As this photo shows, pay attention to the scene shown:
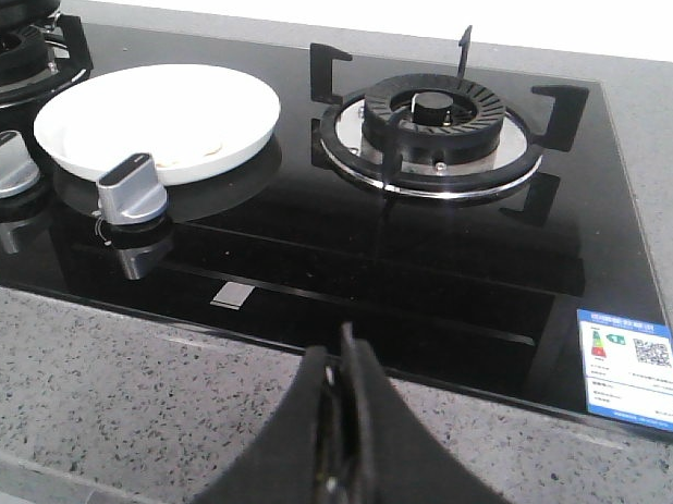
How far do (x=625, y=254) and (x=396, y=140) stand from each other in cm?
16.5

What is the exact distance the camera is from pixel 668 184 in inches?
16.25

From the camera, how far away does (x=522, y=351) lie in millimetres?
275

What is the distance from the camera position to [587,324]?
289 mm

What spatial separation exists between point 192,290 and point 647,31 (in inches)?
23.21

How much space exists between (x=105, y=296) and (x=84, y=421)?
76 millimetres

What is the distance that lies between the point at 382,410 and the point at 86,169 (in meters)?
0.333

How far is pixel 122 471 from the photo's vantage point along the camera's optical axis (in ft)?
0.744

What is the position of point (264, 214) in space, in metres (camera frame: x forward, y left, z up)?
(0.357, 0.048, 0.025)

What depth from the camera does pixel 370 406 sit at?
86mm

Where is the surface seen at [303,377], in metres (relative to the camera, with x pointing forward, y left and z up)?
(0.096, 0.006, -0.022)

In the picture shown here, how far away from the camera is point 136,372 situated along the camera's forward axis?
0.866 feet

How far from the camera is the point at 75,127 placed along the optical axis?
421 millimetres

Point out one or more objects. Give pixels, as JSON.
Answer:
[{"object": "black glass hob", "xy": [441, 273]}]

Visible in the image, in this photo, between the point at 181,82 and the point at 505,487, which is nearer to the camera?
the point at 505,487

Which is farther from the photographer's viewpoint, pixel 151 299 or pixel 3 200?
pixel 3 200

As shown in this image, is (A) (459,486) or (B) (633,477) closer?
(A) (459,486)

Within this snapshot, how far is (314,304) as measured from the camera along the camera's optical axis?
296mm
